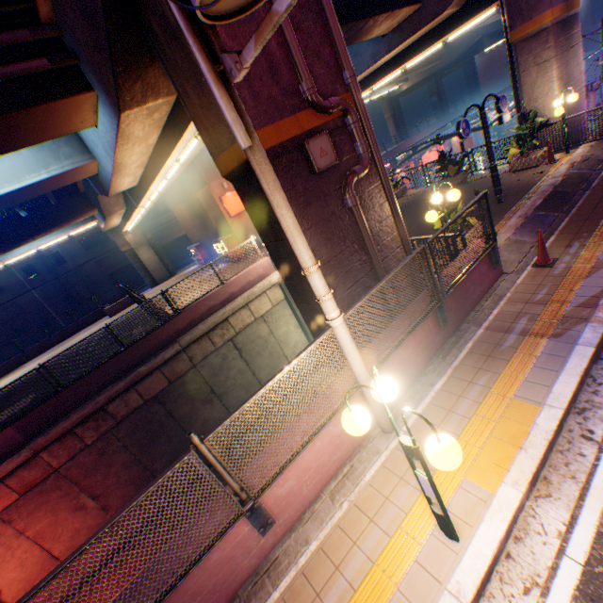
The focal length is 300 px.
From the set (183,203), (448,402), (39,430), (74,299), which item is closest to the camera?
(448,402)

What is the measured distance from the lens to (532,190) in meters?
10.3

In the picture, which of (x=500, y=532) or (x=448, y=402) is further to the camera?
(x=448, y=402)

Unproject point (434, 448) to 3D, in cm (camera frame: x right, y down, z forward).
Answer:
(108, 119, 245)

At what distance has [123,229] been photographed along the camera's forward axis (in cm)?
2809

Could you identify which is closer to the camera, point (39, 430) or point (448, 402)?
point (448, 402)

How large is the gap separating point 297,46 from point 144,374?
40.5ft

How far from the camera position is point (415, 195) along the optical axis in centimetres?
1697

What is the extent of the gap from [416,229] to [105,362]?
13761 mm

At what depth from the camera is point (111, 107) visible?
6.99 m

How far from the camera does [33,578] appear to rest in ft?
37.0

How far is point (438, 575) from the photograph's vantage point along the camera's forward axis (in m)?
3.27

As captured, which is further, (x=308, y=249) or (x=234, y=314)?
(x=234, y=314)

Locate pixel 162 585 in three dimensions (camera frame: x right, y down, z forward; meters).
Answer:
(-1.59, 3.26, 3.46)

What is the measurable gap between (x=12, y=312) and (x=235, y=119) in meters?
45.6

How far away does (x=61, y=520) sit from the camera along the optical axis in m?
11.6

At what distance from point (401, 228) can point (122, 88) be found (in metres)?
6.62

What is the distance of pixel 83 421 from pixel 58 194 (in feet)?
51.1

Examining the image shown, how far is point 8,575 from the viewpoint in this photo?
10875mm

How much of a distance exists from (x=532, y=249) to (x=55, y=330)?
46.5 meters

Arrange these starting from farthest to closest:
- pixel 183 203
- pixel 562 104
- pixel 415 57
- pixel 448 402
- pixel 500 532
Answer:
pixel 183 203 > pixel 415 57 > pixel 562 104 > pixel 448 402 > pixel 500 532

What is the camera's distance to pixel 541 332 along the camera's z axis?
17.7 ft

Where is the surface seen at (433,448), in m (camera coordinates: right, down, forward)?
(1.08, 1.19, 2.45)
